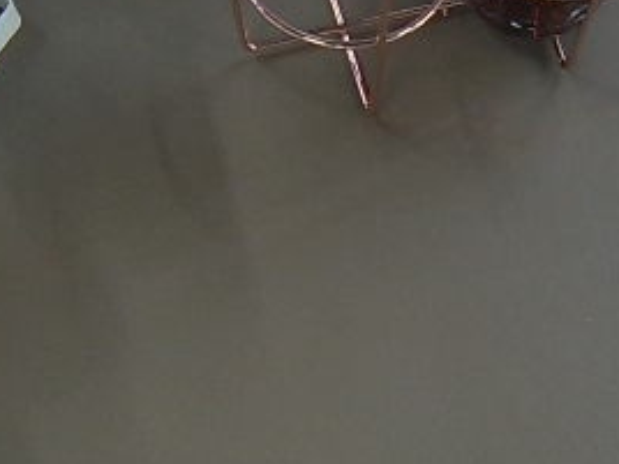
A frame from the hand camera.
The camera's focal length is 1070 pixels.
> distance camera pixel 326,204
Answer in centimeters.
44.8cm
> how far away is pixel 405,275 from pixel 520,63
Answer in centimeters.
11.2cm
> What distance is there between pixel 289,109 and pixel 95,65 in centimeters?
8.4cm
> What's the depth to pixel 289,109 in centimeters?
46.5cm
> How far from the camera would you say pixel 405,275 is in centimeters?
43.6cm
